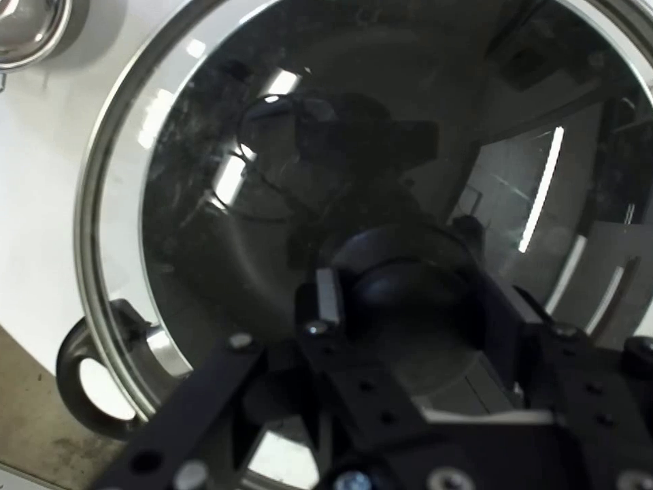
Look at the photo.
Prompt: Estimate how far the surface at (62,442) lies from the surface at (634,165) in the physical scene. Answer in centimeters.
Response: 165.5 centimeters

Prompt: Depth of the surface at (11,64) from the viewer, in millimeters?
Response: 281 millimeters

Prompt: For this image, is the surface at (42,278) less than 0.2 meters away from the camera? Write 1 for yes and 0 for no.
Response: 0

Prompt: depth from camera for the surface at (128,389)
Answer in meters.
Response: 0.225 meters

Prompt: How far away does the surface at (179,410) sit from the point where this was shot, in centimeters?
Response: 9.5 centimeters

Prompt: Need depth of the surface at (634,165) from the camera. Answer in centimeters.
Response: 20.9 centimeters

